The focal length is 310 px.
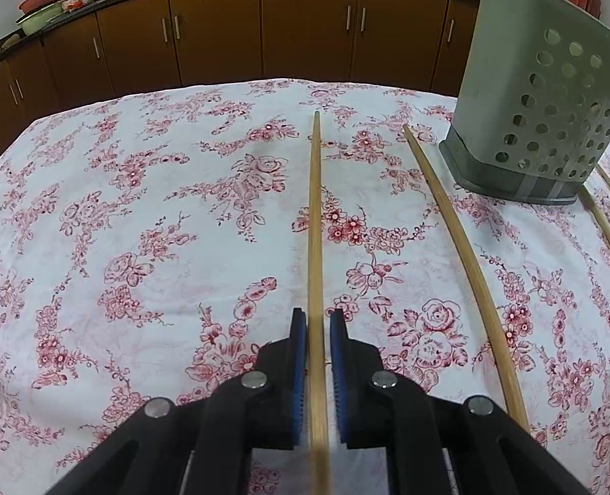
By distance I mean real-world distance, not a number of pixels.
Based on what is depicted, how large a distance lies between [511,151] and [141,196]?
0.238 metres

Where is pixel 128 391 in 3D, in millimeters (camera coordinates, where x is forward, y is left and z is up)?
(107, 75, -61)

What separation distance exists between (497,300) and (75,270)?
0.754ft

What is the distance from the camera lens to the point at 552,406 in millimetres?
99

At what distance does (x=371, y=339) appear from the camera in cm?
12.7

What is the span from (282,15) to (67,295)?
1.268 meters

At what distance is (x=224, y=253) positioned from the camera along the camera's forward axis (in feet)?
0.502

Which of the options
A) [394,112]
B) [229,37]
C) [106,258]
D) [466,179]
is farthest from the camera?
[229,37]

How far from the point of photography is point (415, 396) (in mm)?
69

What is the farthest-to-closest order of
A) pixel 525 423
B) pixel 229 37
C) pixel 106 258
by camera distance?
1. pixel 229 37
2. pixel 106 258
3. pixel 525 423

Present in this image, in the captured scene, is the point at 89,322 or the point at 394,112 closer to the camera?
the point at 89,322

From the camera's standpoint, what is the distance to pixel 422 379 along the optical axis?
11.4cm

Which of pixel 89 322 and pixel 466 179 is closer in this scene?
pixel 89 322

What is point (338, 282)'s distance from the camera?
144mm

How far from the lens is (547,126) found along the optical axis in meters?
0.139

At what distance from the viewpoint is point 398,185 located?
18.8 centimetres

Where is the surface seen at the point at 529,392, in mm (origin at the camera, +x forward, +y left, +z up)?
(105, -103, -68)

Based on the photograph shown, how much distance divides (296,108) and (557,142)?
20.6 centimetres

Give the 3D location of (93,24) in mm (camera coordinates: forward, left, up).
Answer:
(879, 961, 986)

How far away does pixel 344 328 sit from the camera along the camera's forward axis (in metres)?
0.106

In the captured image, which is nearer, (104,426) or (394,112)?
(104,426)

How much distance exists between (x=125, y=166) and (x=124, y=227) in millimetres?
67

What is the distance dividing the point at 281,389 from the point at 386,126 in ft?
0.711
